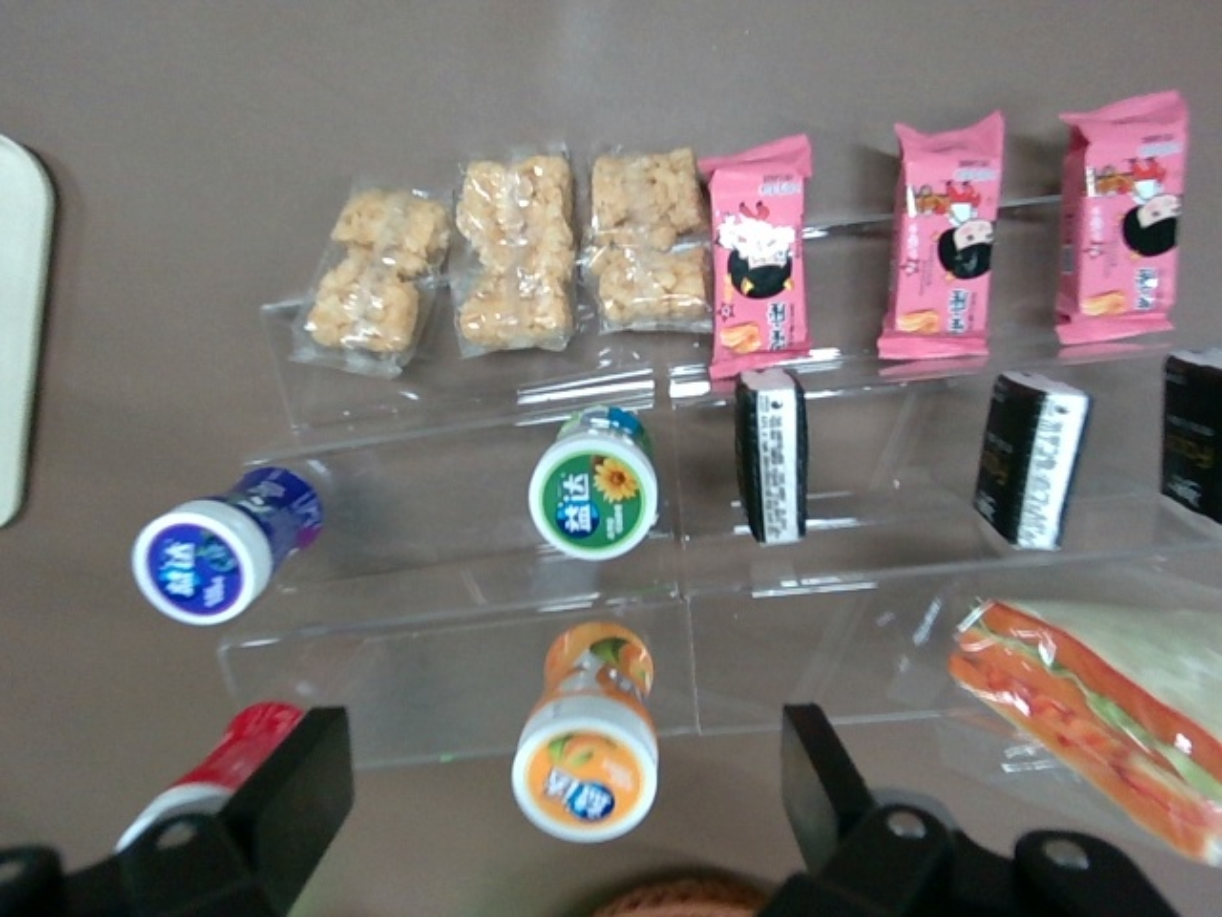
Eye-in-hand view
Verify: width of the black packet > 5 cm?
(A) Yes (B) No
B
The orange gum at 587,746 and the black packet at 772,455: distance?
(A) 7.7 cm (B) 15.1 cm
B
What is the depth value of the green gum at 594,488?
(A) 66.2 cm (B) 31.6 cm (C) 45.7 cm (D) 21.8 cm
B
